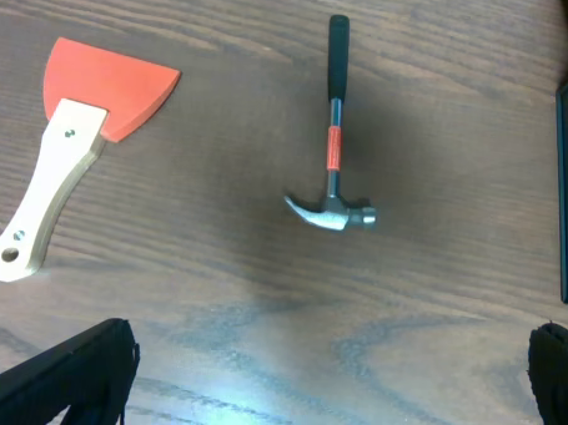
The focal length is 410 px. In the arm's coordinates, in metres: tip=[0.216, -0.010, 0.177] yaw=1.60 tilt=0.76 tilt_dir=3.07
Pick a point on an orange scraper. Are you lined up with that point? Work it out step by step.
Orange scraper: at (107, 89)
Where the gripper would land if lowered vertically: (303, 332)
Offset right in the picture ≈ -0.152 m
Offset up in the picture ≈ 0.171 m
Picture right, in the arm's axes = (cos(yaw), sin(yaw)) = (cos(1.60), sin(1.60)) = (-0.029, 1.000)
Picture up, in the arm's axes = (-sin(yaw), cos(yaw)) = (-1.000, -0.029)
Move = offset right × picture right + offset up × picture up = -0.152 × (-0.029, 1.000) + 0.171 × (-1.000, -0.029) = (-0.167, -0.157) m
Goal = tip + move = (0.216, -0.010) + (-0.167, -0.157) = (0.049, -0.167) m
Distance to move = √((-0.167)² + (-0.157)²) = 0.229 m
Lined up (within 0.02 m)? 0.229 ≥ 0.02, so no
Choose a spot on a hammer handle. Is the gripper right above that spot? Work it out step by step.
Hammer handle: at (340, 21)
Where the gripper would land if lowered vertically: (303, 332)
Offset right in the picture ≈ 0.021 m
Offset up in the picture ≈ 0.248 m
Picture right, in the arm's axes = (cos(yaw), sin(yaw)) = (cos(1.60), sin(1.60)) = (-0.029, 1.000)
Picture up, in the arm's axes = (-sin(yaw), cos(yaw)) = (-1.000, -0.029)
Move = offset right × picture right + offset up × picture up = 0.021 × (-0.029, 1.000) + 0.248 × (-1.000, -0.029) = (-0.249, 0.014) m
Goal = tip + move = (0.216, -0.010) + (-0.249, 0.014) = (-0.033, 0.004) m
Distance to move = √((-0.249)² + 0.014²) = 0.249 m
Lined up (within 0.02 m)? 0.249 ≥ 0.02, so no
